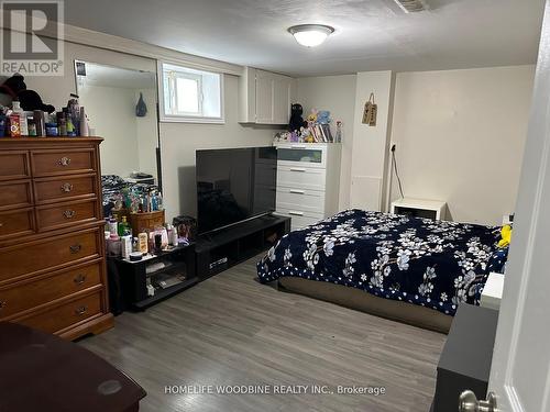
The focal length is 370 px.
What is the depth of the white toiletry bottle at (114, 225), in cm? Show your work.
Edges: (113, 218), (113, 235)
True size: about 13.5 cm
Size in the image = 235 - 218 = 17 px
Depth = focal length * true size / size in the image = 370 * 13.5 / 17 = 293.8 cm
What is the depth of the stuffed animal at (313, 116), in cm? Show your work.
Edges: (313, 108), (310, 124)
True size: about 23.3 cm
Size in the image = sqrt((313 - 310)^2 + (124 - 108)^2) = 16 px
Depth = focal length * true size / size in the image = 370 * 23.3 / 16 = 538.8 cm
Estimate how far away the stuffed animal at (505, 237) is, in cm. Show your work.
Edges: (507, 224), (502, 248)
True size: about 18.9 cm
Size in the image = sqrt((507 - 502)^2 + (248 - 224)^2) = 25 px
Depth = focal length * true size / size in the image = 370 * 18.9 / 25 = 279.7 cm
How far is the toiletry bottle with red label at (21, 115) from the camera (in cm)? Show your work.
Edges: (18, 101), (20, 136)
True size: about 20.6 cm
Size in the image = sqrt((20 - 18)^2 + (136 - 101)^2) = 35 px
Depth = focal length * true size / size in the image = 370 * 20.6 / 35 = 217.8 cm
